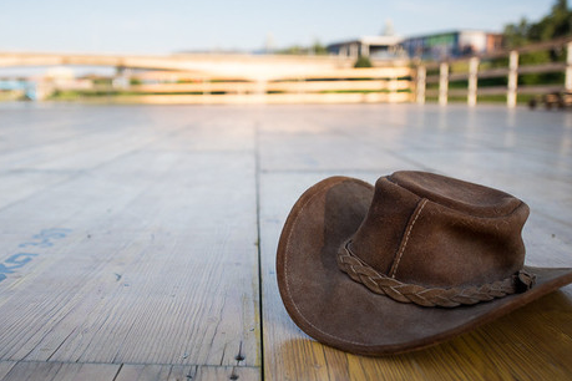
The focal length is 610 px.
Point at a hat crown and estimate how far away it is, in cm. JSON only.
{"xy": [441, 230], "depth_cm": 62.6}
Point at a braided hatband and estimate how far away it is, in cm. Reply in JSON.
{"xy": [428, 293], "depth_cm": 62.0}
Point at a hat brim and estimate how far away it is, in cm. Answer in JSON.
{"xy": [359, 304], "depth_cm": 64.9}
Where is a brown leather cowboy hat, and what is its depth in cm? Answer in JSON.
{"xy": [406, 262], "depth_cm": 64.1}
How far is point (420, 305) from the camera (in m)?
0.627
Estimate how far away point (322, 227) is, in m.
0.749
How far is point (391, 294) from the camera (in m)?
0.632
